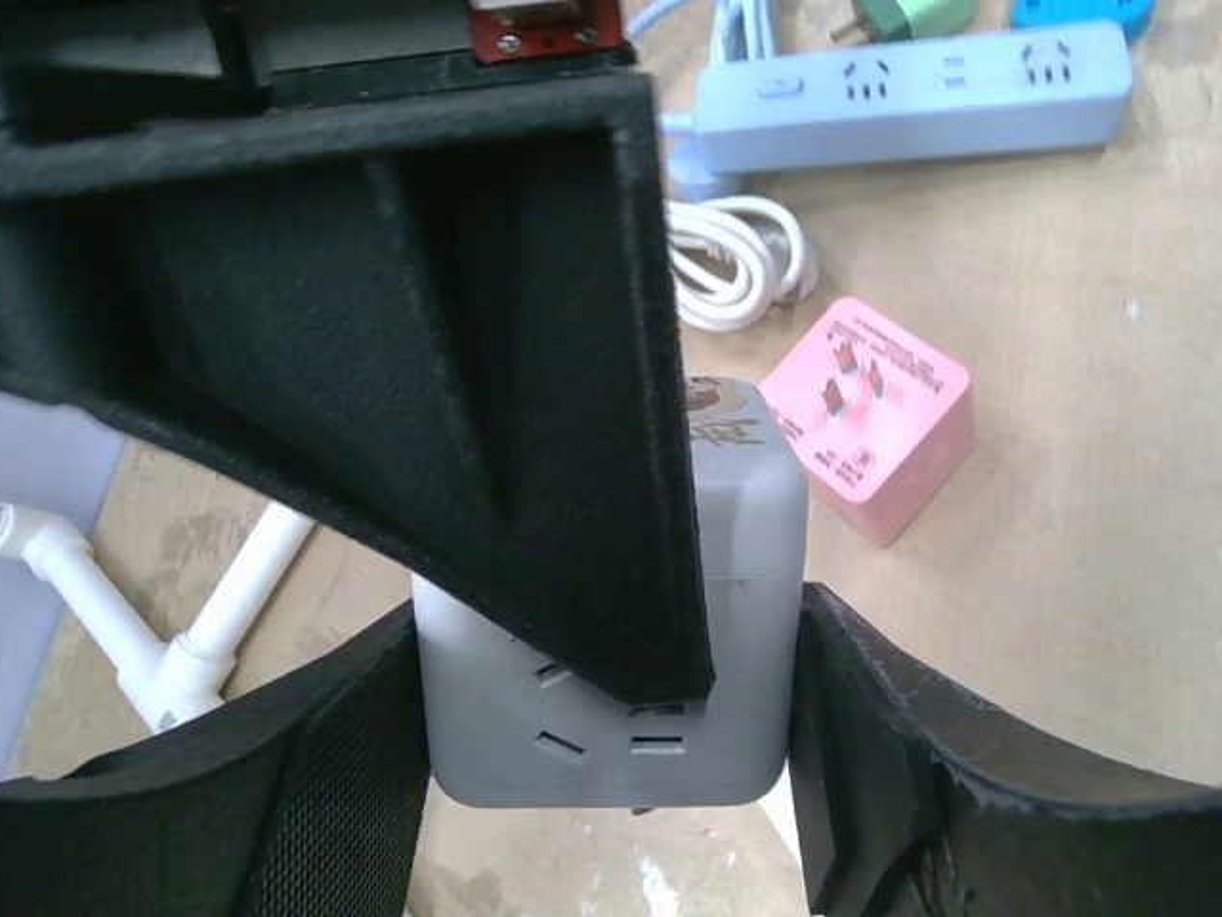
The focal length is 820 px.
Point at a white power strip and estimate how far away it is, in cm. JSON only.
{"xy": [988, 94], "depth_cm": 32.3}
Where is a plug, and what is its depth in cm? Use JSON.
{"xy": [869, 396], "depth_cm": 28.6}
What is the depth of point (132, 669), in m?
0.442
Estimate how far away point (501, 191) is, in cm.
6.9
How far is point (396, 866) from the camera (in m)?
0.106
